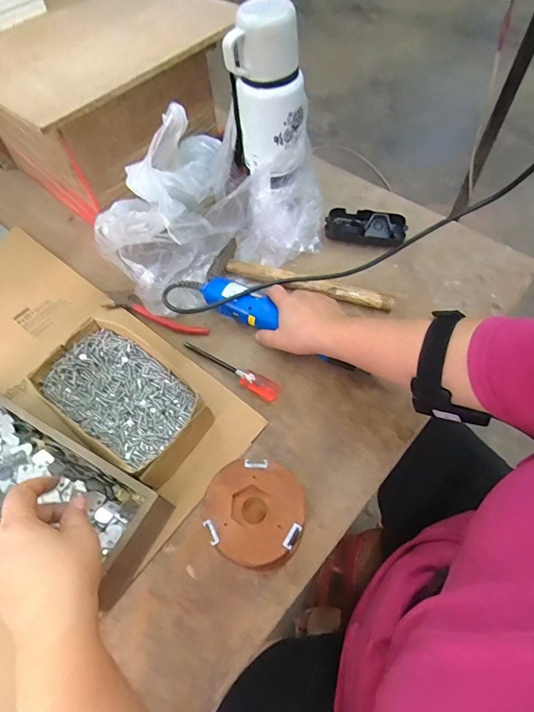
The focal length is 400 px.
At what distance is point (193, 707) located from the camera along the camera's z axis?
32.2cm

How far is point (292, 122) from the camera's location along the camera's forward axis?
44.8 centimetres

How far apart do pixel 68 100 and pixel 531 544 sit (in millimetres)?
545

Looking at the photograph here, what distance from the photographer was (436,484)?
531 millimetres

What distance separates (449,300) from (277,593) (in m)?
0.40

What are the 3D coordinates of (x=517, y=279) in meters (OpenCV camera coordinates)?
(0.331, -0.100, 0.522)

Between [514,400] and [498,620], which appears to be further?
[514,400]

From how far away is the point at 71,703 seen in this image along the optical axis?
201 millimetres

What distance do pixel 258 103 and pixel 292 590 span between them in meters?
0.49

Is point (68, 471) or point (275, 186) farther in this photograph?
point (275, 186)

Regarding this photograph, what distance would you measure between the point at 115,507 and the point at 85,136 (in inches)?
16.42

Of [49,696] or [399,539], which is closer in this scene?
[49,696]

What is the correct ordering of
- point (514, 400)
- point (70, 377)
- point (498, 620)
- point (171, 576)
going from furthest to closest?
point (70, 377)
point (171, 576)
point (514, 400)
point (498, 620)

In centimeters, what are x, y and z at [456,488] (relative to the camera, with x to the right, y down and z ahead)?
(25.2, 17.6, 52.2)

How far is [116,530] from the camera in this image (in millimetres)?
351

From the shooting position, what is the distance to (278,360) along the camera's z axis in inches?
19.01

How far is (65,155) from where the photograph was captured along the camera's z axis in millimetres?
475

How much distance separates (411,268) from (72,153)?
1.478 feet

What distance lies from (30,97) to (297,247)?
1.123 ft

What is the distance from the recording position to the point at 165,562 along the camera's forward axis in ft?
1.24

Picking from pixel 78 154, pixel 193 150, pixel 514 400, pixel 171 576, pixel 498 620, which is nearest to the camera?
pixel 498 620

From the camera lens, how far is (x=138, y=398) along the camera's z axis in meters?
0.43

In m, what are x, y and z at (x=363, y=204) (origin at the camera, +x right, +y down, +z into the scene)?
(0.151, -0.236, 0.622)
